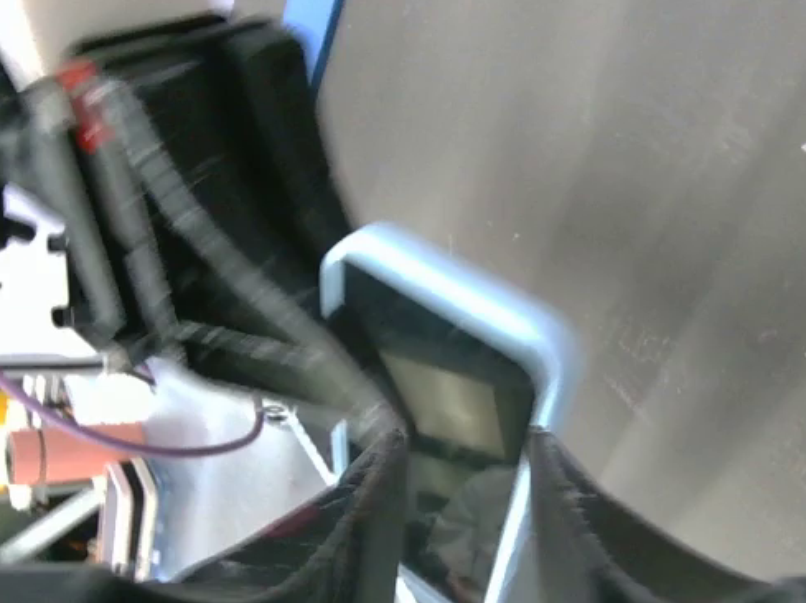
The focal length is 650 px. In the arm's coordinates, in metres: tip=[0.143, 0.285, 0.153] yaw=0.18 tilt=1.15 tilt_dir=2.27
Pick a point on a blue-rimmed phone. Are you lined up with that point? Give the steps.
Blue-rimmed phone: pixel (472, 356)
Going straight down, the gripper lands at: (745, 423)
Error right in the image ≈ -0.014 m
Error up in the image ≈ 0.021 m
Image right, in the arm's axes = (cos(yaw), sin(yaw)) = (cos(0.18), sin(0.18)) = (0.984, 0.179)
Image up, in the arm's axes = (-sin(yaw), cos(yaw)) = (-0.179, 0.984)
Move = error right · image right + error up · image up = -0.014 · (0.984, 0.179) + 0.021 · (-0.179, 0.984) = (-0.018, 0.018) m
New position = tip + move = (0.143, 0.285) + (-0.018, 0.018) = (0.125, 0.303) m
Length of the move = √((-0.018)² + 0.018²) = 0.025 m
Lined up (within 0.02 m)? 0.025 ≥ 0.02, so no
